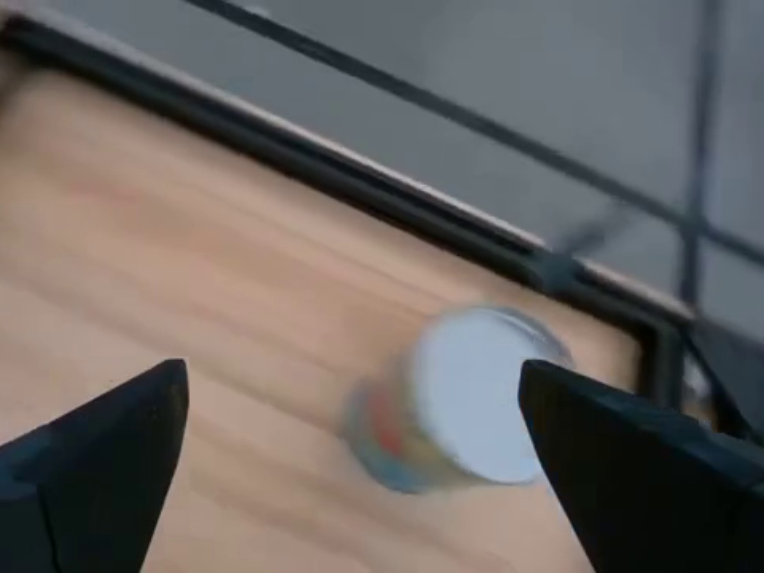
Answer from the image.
<question>Is the robot's tool lined up with the coloured label at column 459, row 400, allowing 40 mm of error? Return JSON.</question>
<answer>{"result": false}</answer>
<question>what's the forward distance to the coloured label at column 459, row 400 from the fingertips along the gripper's axis
[mm] A rough figure will do. Return JSON.</question>
<answer>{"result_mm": 65}</answer>
